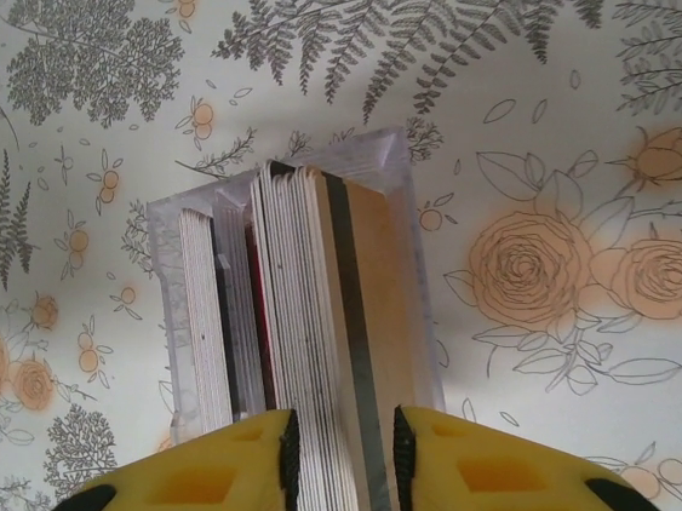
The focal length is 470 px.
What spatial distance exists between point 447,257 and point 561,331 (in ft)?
0.152

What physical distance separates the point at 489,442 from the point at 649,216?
11.9 cm

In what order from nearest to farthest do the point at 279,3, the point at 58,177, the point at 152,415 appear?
the point at 279,3 → the point at 152,415 → the point at 58,177

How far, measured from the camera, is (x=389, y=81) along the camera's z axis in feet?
0.606

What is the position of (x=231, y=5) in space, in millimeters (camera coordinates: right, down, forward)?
(-49, -113, 211)

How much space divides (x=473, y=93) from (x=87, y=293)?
0.205 m

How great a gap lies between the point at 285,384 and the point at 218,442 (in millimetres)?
39

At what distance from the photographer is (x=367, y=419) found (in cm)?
11.8

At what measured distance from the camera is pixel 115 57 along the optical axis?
9.24 inches

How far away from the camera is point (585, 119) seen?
0.525 feet

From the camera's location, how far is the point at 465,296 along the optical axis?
17.4 centimetres

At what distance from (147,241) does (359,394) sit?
0.152 metres

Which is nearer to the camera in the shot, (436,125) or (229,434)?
(229,434)

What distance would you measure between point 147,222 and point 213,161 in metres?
0.047

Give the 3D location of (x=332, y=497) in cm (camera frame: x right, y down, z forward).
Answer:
(-0.2, 5.4, 10.6)

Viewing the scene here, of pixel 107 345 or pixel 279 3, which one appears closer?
pixel 279 3

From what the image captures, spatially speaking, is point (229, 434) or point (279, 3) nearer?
point (229, 434)

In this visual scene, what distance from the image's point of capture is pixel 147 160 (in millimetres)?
227

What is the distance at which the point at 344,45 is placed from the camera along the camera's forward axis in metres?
0.191

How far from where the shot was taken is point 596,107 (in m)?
0.159

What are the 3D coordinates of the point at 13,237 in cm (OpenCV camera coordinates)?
(-18.1, -1.0, 25.9)

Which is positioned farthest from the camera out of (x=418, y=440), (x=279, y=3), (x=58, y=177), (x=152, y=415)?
(x=58, y=177)

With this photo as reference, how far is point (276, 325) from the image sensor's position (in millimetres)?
116
